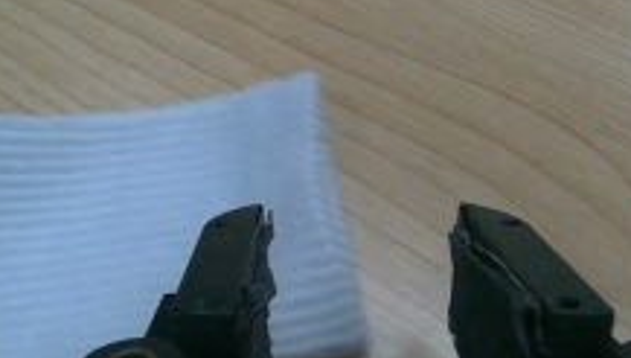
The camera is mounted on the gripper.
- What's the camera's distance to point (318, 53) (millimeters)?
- 177 mm.
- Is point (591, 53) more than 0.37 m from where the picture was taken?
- No.
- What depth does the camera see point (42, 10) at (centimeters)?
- 18.9 cm.
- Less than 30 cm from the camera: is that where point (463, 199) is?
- Yes.
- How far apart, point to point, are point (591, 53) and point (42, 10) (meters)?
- 0.157 m.
